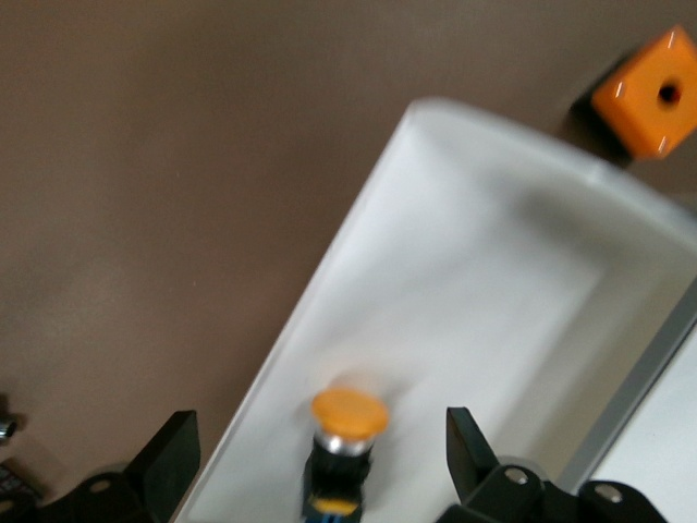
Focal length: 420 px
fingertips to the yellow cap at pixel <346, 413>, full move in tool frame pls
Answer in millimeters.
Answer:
Right: 9 millimeters, down: 77 millimeters, forward: 159 millimeters
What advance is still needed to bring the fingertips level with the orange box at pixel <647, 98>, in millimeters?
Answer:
218 millimeters
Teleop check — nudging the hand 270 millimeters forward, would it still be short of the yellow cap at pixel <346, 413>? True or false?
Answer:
False
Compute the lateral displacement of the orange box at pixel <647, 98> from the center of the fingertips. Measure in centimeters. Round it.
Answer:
Right: 27 centimeters
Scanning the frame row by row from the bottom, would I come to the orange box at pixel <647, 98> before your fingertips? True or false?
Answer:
False
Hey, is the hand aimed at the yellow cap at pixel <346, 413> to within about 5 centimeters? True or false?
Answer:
False
